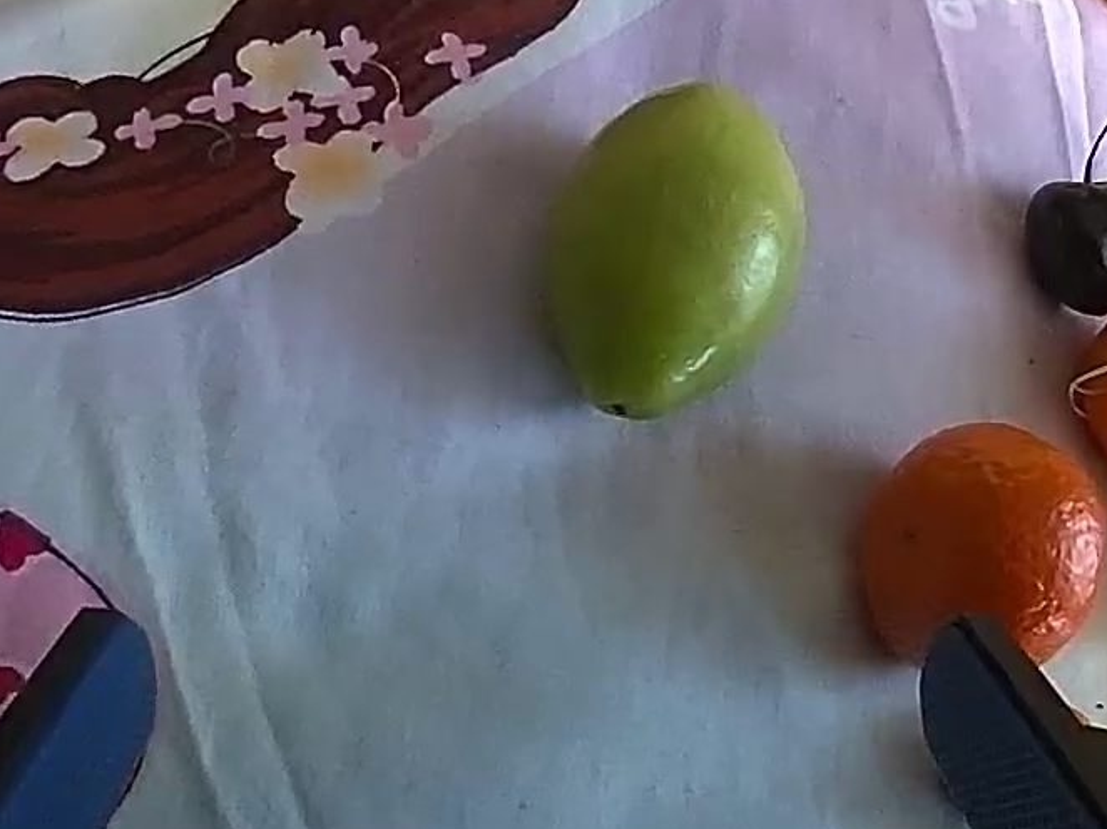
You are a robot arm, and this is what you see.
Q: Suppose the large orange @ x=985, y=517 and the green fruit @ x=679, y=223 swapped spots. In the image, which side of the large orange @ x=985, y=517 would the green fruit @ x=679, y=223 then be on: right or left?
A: right
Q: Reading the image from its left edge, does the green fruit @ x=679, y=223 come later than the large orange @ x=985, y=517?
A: no
